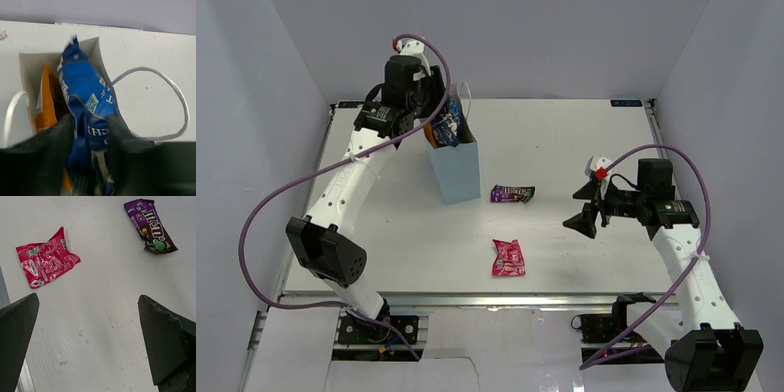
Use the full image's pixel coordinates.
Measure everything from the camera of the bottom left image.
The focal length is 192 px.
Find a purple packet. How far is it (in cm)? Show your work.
Location: (150, 226)
Endpoints: (138, 232), (161, 221)
Apparent size = √((161 − 138)² + (232 − 221)²) = 25 px
Real size ≈ 4.8 cm
Distance from the camera = focal length × real size ÷ apparent size = 192 × 4.8 ÷ 25 = 36.9 cm
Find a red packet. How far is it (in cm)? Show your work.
Location: (47, 262)
Endpoints: (23, 269), (67, 249)
Apparent size = √((67 − 23)² + (269 − 249)²) = 48 px
Real size ≈ 9.2 cm
Distance from the camera = focal length × real size ÷ apparent size = 192 × 9.2 ÷ 48 = 36.8 cm
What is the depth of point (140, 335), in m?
0.321
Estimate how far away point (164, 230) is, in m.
0.354
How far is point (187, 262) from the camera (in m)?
0.352
